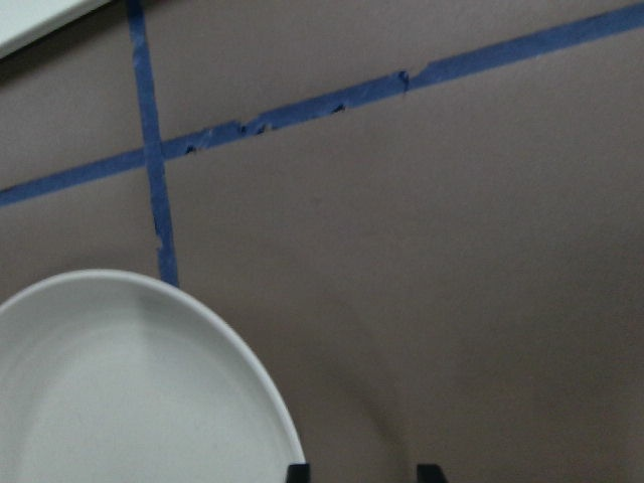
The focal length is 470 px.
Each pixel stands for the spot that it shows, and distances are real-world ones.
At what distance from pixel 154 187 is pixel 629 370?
22.0 centimetres

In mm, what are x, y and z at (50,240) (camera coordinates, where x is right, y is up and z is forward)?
(-144, -1, 246)

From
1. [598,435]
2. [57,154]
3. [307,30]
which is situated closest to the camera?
[598,435]

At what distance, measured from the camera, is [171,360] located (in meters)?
0.218

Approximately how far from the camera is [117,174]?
0.780 ft

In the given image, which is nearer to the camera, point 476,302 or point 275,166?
point 476,302

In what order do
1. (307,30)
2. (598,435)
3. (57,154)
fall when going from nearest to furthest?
1. (598,435)
2. (307,30)
3. (57,154)

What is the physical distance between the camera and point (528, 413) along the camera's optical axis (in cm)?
18.2

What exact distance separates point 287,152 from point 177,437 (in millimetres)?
141

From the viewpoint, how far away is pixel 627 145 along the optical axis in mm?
178

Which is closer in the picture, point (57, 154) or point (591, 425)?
point (591, 425)

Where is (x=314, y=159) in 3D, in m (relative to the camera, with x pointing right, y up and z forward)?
(-0.004, 0.037, 0.211)

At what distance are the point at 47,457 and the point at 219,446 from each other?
9.8 cm

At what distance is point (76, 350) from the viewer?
0.231m

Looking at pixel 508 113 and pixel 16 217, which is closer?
pixel 508 113

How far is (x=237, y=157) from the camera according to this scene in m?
0.221

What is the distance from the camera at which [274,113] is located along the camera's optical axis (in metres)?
0.217

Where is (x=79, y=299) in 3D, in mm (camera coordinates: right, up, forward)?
(-114, -28, 218)

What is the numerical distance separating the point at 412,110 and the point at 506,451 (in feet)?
0.474

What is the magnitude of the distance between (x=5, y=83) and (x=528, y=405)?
1.020 feet

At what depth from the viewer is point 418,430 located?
0.192 metres

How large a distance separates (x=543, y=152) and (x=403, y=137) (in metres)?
0.057

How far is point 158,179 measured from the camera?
0.231 metres
